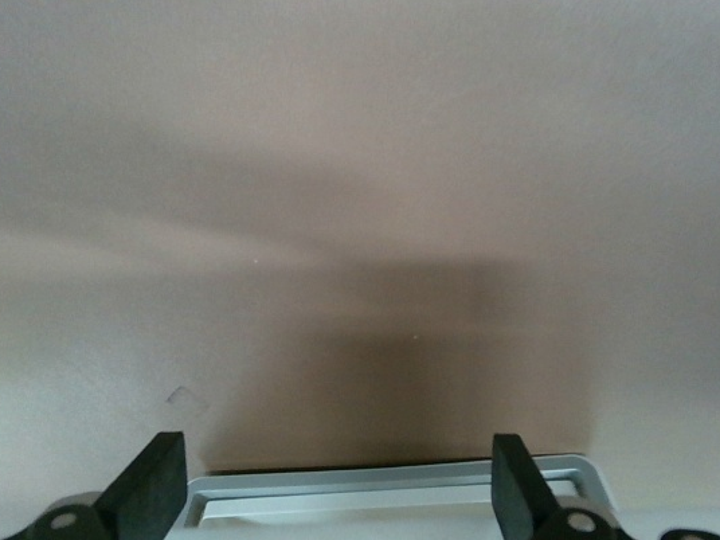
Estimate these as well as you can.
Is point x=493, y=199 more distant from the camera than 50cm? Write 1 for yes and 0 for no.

0

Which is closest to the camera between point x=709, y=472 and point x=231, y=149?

point x=231, y=149

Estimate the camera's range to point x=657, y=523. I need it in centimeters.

21.8

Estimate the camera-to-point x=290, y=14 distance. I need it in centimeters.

20.2

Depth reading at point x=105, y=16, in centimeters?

20.5

